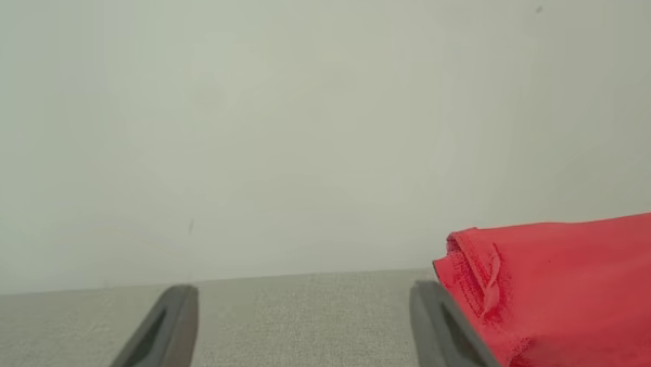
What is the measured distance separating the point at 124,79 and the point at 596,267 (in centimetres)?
48.8

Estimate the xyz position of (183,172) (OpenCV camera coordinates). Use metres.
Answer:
(-0.159, -0.012, 0.611)

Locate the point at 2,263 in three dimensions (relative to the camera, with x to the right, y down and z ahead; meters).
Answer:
(-0.392, 0.095, 0.637)

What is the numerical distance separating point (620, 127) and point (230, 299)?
456 millimetres

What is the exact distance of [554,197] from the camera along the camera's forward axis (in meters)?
0.614

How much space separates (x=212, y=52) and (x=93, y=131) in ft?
0.516

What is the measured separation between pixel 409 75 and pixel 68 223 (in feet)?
1.374

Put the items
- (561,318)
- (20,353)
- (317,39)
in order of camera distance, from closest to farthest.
(561,318) < (20,353) < (317,39)

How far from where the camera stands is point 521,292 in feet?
0.994

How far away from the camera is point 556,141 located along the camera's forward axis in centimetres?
59.9

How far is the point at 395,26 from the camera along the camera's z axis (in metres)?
0.575

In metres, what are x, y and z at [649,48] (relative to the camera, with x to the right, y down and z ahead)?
(0.330, -0.136, 0.576)

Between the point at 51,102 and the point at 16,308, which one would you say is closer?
the point at 16,308

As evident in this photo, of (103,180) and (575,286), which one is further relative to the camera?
(103,180)

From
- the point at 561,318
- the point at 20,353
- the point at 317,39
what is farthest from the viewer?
the point at 317,39

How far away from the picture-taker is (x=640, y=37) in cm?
57.4

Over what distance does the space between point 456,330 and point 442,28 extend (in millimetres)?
522

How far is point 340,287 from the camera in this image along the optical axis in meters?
0.437

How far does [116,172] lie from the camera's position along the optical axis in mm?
612

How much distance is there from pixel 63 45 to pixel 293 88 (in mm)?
240

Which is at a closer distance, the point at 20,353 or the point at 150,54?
the point at 20,353

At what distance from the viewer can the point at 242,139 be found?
603mm

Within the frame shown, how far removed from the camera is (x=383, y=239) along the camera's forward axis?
0.627 metres
